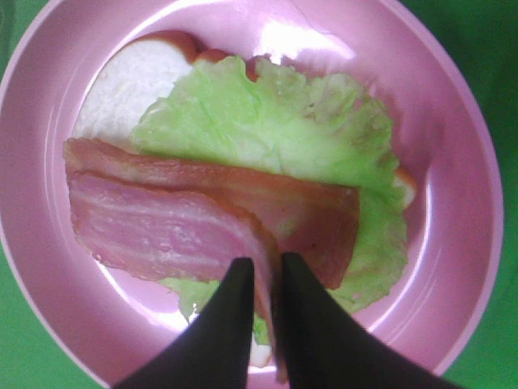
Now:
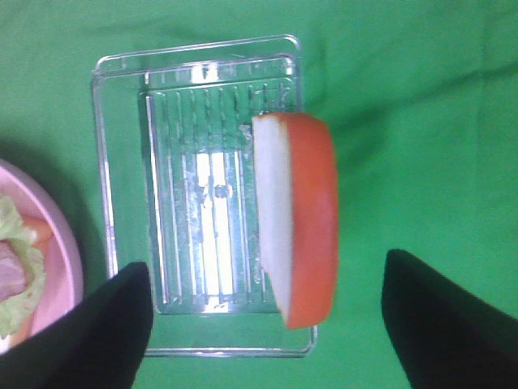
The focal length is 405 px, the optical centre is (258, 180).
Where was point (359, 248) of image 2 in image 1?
out of view
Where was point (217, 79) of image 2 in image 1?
out of view
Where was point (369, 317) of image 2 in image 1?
out of view
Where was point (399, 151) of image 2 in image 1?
out of view
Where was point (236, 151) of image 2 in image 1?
out of view
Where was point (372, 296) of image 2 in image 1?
out of view
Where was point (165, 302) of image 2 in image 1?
out of view
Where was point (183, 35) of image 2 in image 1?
out of view
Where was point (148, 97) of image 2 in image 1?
out of view
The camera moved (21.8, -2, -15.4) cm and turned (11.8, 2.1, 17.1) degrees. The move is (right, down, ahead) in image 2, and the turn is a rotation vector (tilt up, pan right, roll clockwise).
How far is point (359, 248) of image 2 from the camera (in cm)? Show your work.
Match in image 1: out of view, so can't triangulate
Estimated depth ≈ 29.3 cm
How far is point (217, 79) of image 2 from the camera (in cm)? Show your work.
Match in image 1: out of view, so can't triangulate
Estimated depth ≈ 29.8 cm
